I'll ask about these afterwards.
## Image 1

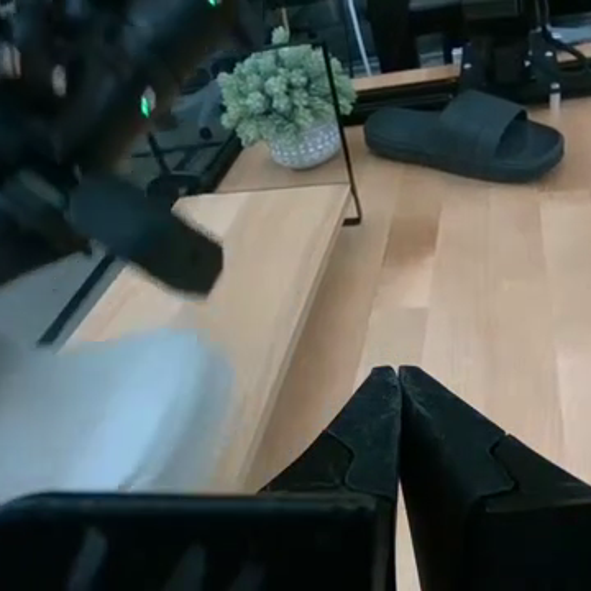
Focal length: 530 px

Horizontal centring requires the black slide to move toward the left.
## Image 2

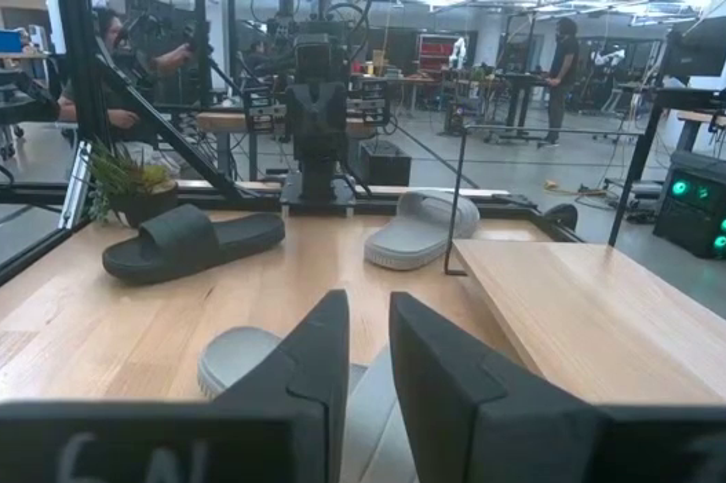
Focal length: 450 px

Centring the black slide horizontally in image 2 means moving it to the right.
